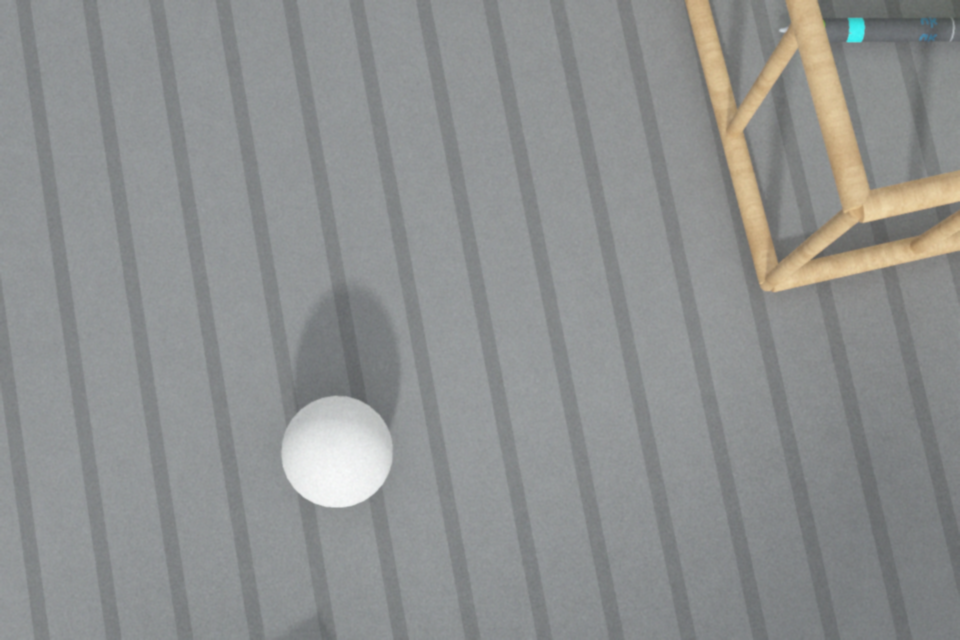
How much jaw opening does the ball require in inches? Number only.
1.3
Let me know the depth of the ball. Report lengths in inches. Number only.
15.6
